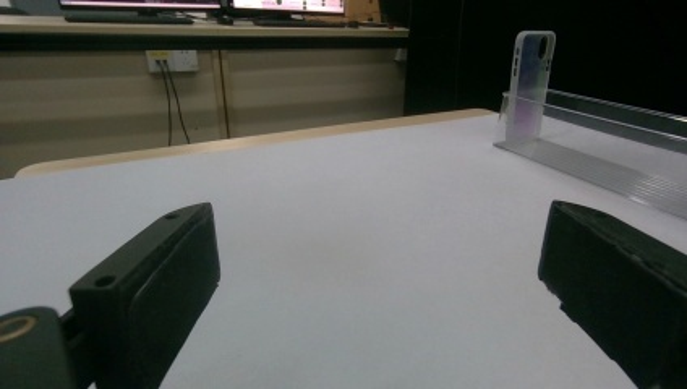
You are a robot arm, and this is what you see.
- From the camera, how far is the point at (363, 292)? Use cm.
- 23.0 cm.
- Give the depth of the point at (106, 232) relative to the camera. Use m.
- 0.273 m.
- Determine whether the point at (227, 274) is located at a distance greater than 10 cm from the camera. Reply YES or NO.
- YES.
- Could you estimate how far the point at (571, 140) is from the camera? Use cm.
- 40.5 cm.
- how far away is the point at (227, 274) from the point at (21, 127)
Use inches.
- 52.9 in.
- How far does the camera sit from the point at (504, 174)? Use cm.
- 41.1 cm.
